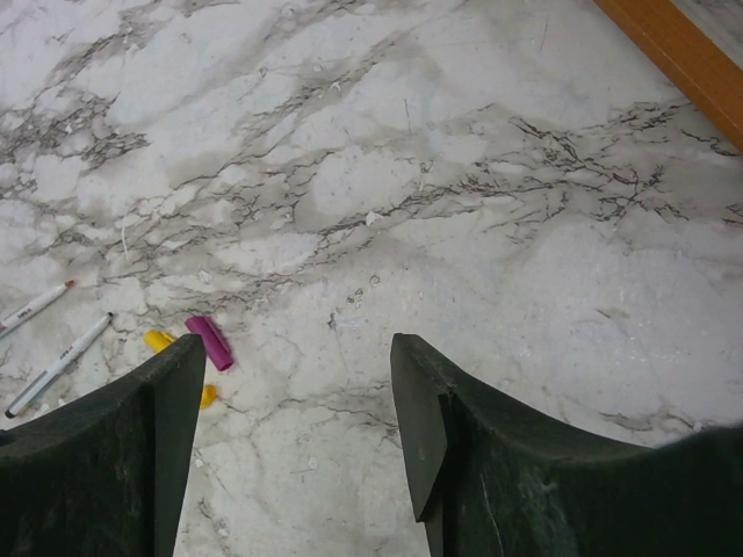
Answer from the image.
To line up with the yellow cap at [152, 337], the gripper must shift left.
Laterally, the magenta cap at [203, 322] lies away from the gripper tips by 70 millimeters to the left.
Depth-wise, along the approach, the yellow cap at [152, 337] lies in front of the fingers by 112 millimeters.
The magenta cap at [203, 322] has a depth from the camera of 332 millimeters.
